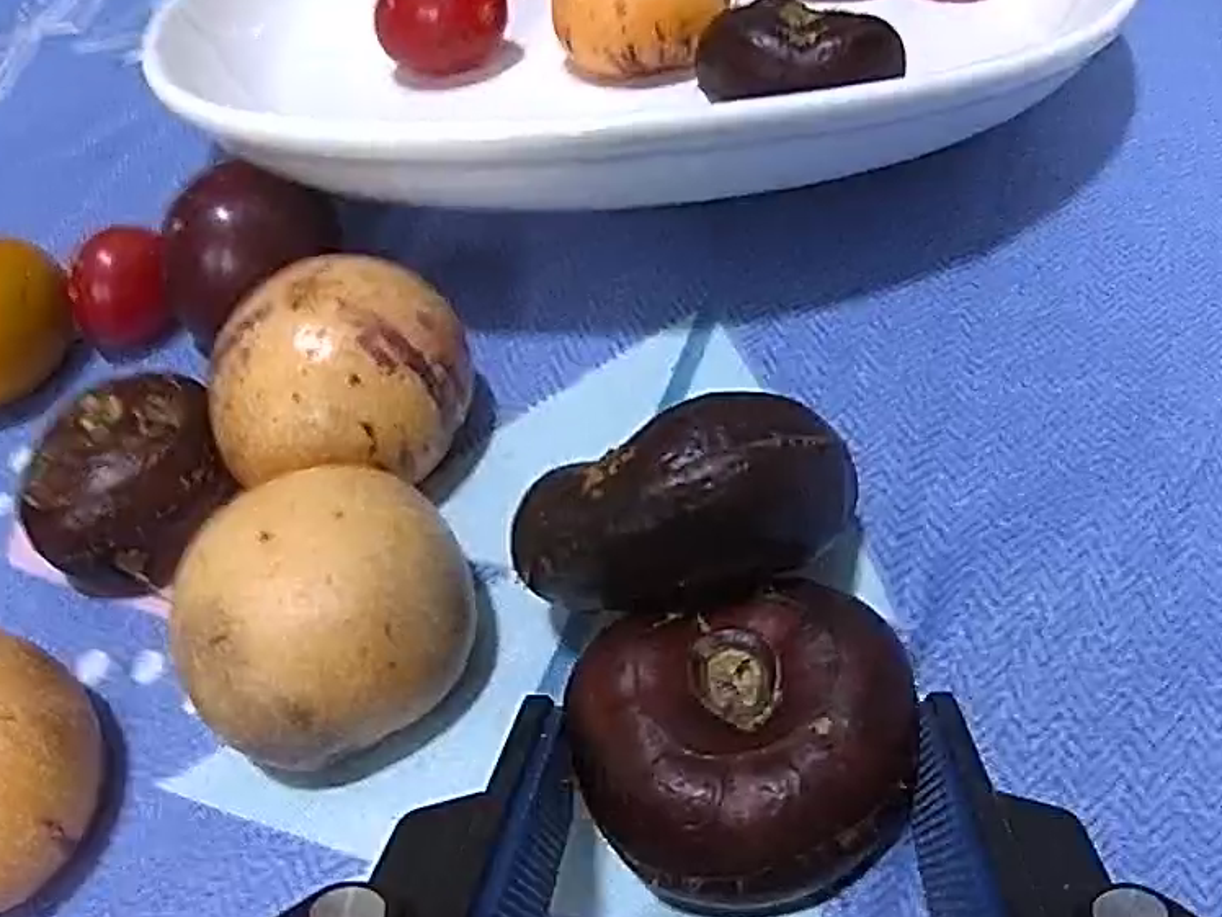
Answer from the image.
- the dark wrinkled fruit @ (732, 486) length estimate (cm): 4.5
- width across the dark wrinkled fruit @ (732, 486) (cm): 2.2
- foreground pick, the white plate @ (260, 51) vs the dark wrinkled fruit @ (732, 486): dark wrinkled fruit
